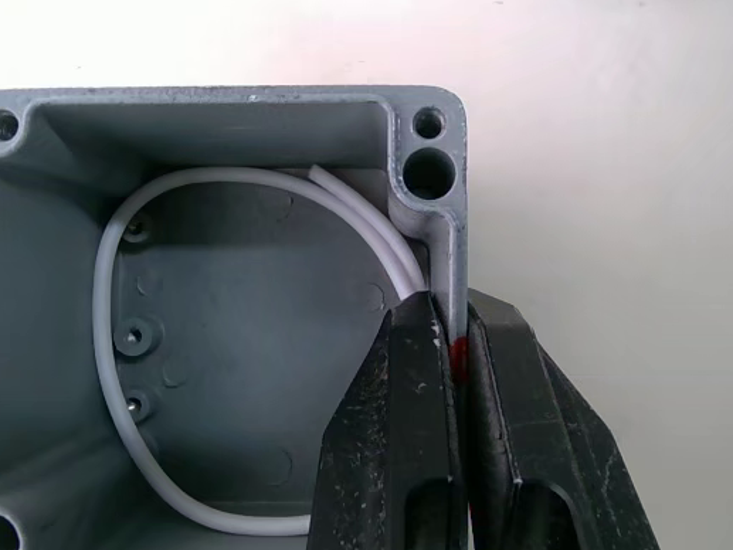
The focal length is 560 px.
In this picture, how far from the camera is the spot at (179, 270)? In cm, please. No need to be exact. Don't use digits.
eleven centimetres

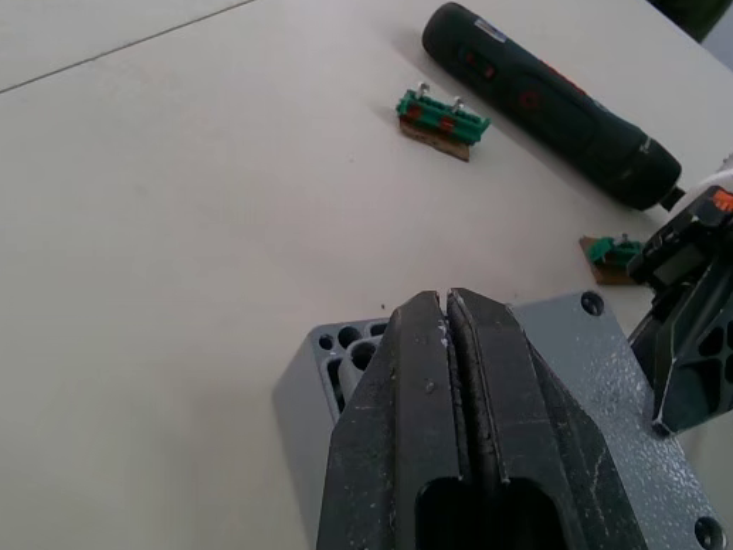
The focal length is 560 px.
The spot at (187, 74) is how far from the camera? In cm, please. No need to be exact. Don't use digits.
twenty-five centimetres

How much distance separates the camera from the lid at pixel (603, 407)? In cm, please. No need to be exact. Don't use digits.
twelve centimetres

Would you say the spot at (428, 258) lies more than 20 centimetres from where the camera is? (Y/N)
Y

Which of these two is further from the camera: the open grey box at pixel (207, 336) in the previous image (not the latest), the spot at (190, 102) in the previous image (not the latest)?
the open grey box at pixel (207, 336) in the previous image (not the latest)

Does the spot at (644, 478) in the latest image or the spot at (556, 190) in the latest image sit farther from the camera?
the spot at (556, 190) in the latest image

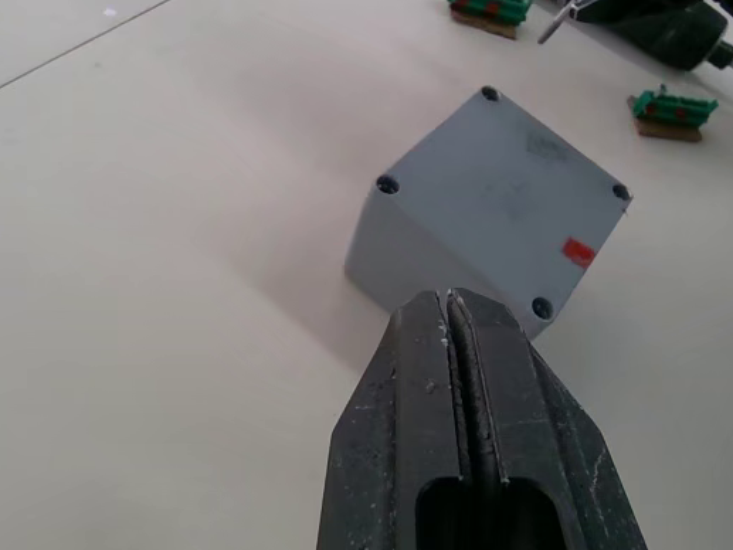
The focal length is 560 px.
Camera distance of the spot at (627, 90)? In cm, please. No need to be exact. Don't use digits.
thirty-three centimetres

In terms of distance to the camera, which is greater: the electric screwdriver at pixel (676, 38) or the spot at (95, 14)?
the electric screwdriver at pixel (676, 38)

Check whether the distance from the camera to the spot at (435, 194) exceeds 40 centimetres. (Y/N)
N

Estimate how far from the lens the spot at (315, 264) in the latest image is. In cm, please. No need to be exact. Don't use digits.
twenty-two centimetres

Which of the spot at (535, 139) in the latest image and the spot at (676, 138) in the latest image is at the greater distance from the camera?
the spot at (676, 138) in the latest image

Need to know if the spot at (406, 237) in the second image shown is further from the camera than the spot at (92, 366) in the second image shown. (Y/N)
Y

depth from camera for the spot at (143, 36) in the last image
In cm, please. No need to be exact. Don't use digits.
twenty-six centimetres

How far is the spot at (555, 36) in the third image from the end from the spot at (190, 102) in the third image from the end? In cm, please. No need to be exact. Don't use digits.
nine centimetres

